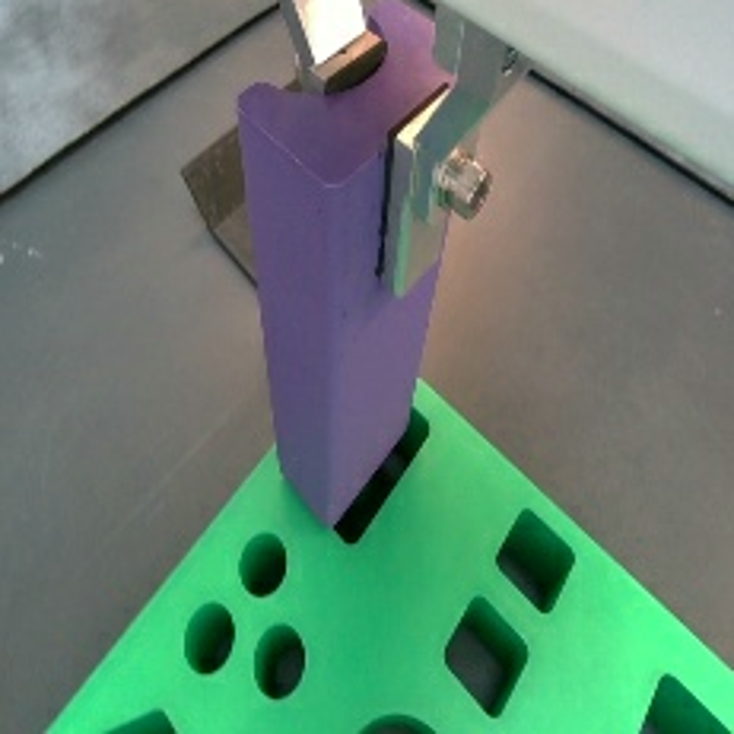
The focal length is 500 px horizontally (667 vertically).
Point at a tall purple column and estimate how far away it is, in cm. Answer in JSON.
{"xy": [344, 354], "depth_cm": 15.4}
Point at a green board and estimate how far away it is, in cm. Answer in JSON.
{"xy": [468, 602], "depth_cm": 21.5}
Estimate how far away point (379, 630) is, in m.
0.212
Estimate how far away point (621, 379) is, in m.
0.313
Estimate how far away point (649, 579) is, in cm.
26.2
